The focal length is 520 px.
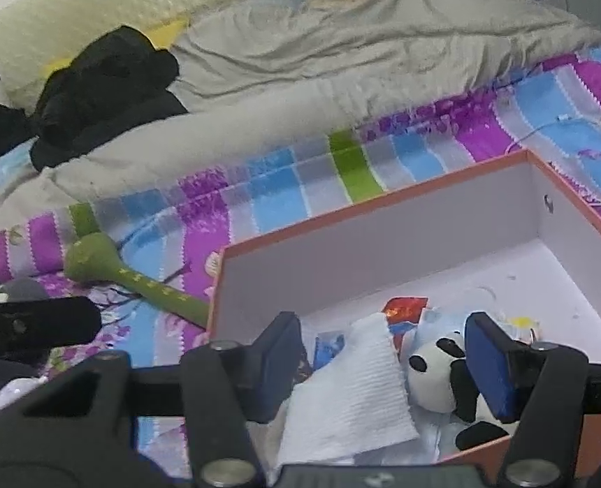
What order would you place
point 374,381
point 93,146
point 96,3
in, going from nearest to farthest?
point 374,381
point 93,146
point 96,3

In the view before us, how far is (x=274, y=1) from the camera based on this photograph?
1279 mm

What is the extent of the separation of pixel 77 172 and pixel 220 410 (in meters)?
1.018

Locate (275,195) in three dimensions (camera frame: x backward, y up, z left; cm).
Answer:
(-80.8, 7.6, 3.9)

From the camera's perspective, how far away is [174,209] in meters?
0.824

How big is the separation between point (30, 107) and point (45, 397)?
7.574 ft

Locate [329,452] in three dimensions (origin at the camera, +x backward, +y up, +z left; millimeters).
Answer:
(-368, -157, -18)

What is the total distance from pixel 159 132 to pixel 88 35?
1.279 metres

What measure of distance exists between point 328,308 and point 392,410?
21.8 cm

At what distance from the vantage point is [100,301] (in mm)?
746

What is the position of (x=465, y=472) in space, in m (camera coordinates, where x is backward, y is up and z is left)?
(-0.062, -0.031, -0.021)

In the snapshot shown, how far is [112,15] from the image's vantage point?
1887 millimetres

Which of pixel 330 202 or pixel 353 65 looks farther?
pixel 353 65

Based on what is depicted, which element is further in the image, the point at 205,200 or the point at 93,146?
the point at 93,146

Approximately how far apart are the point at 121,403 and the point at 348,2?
4.439 feet

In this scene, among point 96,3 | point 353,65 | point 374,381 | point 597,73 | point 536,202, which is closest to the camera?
point 374,381

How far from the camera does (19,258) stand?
2.875 ft

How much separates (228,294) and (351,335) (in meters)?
0.150

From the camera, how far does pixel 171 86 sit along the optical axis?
123.5 centimetres

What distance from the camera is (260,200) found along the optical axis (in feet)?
2.662

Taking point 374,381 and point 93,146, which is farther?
point 93,146

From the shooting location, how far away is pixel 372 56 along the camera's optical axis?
3.230 feet

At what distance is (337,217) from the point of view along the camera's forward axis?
52.6 centimetres
